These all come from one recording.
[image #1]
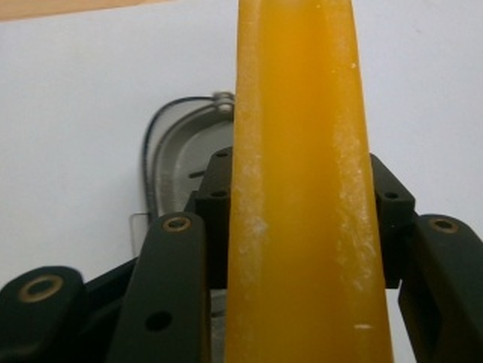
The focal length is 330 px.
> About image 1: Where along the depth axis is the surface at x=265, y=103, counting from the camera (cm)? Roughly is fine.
8 cm.
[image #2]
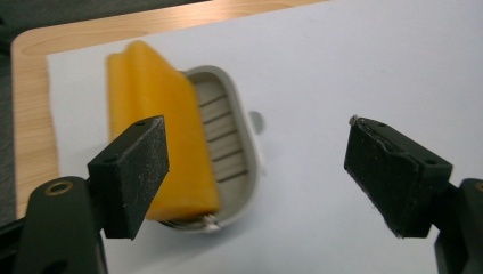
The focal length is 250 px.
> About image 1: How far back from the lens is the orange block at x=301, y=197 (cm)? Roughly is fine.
7 cm.
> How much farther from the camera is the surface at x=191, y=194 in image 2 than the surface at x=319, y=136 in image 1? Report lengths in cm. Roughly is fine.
7 cm.
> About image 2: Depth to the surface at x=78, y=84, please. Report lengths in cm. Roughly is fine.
24 cm.
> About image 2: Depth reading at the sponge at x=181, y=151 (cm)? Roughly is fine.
16 cm.
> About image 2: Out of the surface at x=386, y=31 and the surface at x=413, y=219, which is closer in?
The surface at x=413, y=219.
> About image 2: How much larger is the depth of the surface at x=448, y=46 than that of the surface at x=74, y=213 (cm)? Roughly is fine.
28 cm.
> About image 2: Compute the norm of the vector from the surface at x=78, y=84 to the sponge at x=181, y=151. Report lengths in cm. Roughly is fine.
16 cm.
